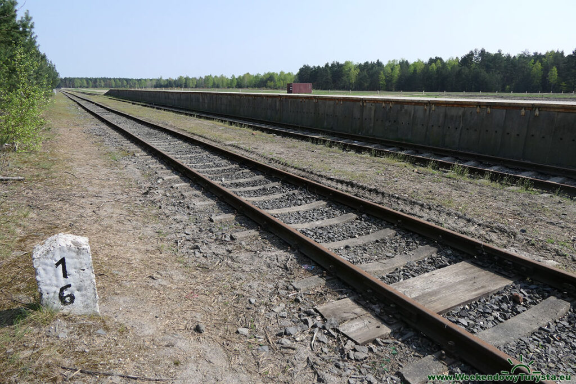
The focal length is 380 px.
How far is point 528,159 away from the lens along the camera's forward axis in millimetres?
10867

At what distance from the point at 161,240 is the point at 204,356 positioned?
2.66 meters

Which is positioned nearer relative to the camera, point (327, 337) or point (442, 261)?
point (327, 337)

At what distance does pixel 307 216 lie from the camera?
6285mm

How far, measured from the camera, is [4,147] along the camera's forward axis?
34.1 feet

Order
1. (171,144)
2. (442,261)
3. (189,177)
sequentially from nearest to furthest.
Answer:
(442,261)
(189,177)
(171,144)

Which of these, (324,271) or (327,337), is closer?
(327,337)

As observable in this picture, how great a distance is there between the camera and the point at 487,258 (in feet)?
15.3

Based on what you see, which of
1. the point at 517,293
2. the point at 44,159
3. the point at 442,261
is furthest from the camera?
the point at 44,159

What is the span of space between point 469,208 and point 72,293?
20.5ft

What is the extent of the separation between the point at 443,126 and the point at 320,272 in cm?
1068

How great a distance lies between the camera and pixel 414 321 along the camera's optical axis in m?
3.39

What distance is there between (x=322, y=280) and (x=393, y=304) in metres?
0.87

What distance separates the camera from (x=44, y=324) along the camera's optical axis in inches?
125

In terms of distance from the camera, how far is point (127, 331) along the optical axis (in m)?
3.28

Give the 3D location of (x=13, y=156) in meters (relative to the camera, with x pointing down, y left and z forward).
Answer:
(-0.98, 7.51, 10.39)

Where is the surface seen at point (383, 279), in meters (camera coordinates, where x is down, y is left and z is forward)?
(0.98, -1.07, 4.24)

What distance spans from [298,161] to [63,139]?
10350 mm

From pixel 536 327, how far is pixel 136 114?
30.2m

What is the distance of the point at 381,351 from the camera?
3.13 metres

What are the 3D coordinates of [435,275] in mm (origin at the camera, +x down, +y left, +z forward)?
(937, -1645, 4250)

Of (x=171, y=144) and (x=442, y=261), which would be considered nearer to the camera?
(x=442, y=261)

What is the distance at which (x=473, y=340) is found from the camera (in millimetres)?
2893
